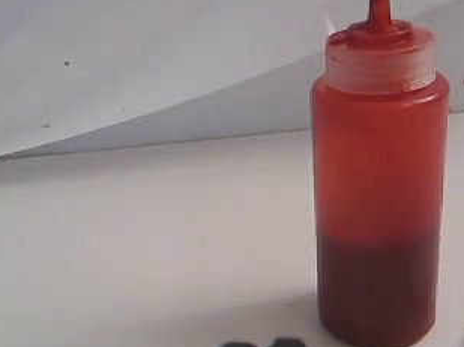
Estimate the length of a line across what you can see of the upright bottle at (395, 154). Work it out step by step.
Actual size: about 6.5 cm
Edge pixels: (312, 150), (444, 157)
Size in pixels = sqrt((444 - 312)^2 + (157 - 150)^2) = 132 px
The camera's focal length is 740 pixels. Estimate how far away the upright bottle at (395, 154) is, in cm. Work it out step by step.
Depth = focal length * actual size / size in pixels = 740 * 6.5 / 132 = 36.4 cm
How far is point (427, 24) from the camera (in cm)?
63.6
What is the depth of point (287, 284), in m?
0.467
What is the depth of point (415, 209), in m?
0.370
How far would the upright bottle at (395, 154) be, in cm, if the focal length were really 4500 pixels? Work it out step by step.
Depth = focal length * actual size / size in pixels = 4500 * 6.5 / 132 = 221.6 cm
